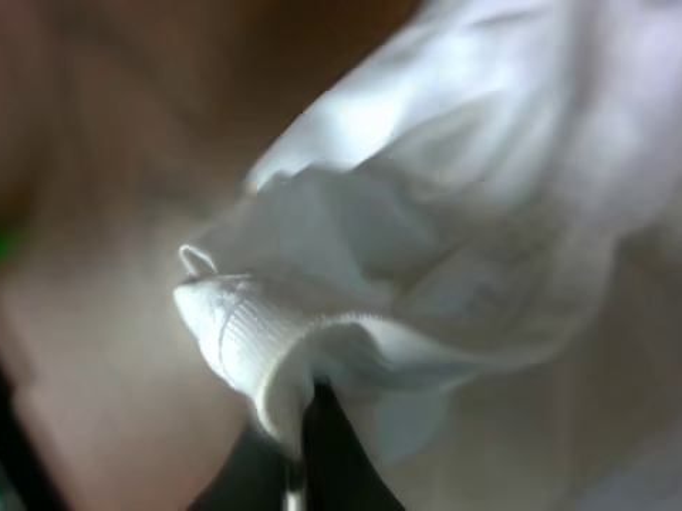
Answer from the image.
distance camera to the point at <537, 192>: 17 cm
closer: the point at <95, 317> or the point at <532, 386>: the point at <532, 386>
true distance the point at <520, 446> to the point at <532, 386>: 3 cm
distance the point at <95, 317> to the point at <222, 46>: 15 cm
